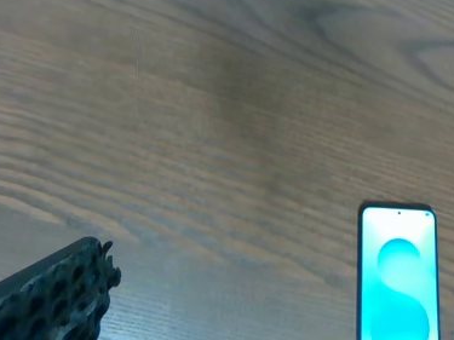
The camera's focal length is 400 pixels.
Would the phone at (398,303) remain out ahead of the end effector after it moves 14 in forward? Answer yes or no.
No
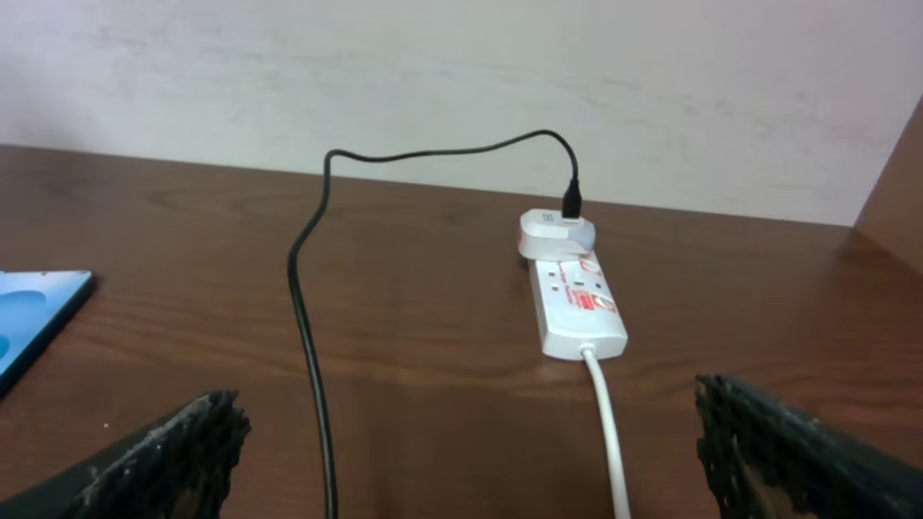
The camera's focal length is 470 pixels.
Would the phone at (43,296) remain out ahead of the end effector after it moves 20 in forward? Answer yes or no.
No
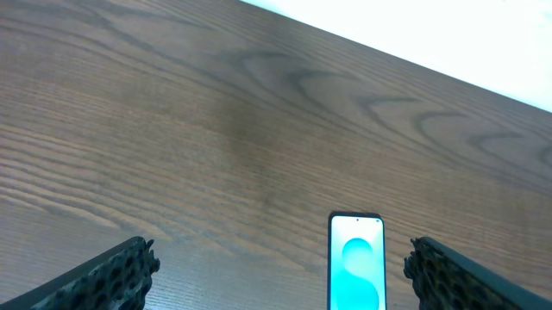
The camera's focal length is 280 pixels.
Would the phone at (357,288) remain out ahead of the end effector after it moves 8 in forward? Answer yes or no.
No
